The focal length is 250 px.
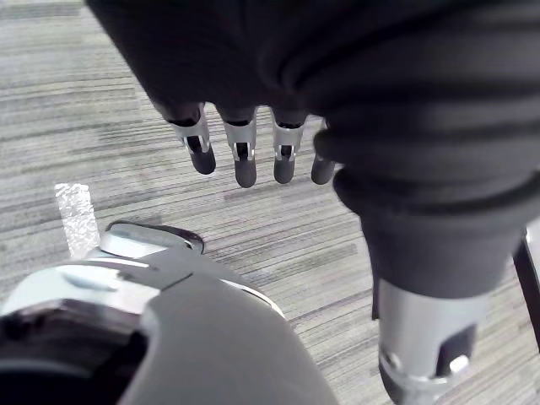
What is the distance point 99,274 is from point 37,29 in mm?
606

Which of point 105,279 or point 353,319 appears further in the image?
point 353,319

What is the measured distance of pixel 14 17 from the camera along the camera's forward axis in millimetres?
466

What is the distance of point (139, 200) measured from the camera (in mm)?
516

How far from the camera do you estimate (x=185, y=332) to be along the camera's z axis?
0.113 meters

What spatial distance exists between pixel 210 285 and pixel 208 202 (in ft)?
1.355

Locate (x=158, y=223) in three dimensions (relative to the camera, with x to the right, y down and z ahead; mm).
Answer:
(-243, 26, 524)

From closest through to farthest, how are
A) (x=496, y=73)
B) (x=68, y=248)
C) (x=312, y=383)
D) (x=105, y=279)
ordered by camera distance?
1. (x=496, y=73)
2. (x=312, y=383)
3. (x=105, y=279)
4. (x=68, y=248)

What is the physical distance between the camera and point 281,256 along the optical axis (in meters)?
0.606

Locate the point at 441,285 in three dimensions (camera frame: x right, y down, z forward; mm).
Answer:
(42, 19, 66)

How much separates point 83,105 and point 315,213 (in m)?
0.537

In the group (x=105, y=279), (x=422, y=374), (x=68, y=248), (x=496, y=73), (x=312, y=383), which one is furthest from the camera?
(x=68, y=248)

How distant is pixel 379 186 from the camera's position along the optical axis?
0.064m

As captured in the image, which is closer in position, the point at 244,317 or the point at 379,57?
the point at 379,57

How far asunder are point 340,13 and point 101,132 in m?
0.588

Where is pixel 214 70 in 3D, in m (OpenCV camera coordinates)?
(-0.019, -0.043, 0.078)

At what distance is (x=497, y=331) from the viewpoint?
835 millimetres

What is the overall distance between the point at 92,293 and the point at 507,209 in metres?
0.190

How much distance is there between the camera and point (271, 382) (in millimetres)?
101

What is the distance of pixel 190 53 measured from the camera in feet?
0.241

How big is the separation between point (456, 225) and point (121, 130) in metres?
0.598

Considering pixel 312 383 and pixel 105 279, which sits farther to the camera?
pixel 105 279

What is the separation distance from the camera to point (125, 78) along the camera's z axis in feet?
1.705
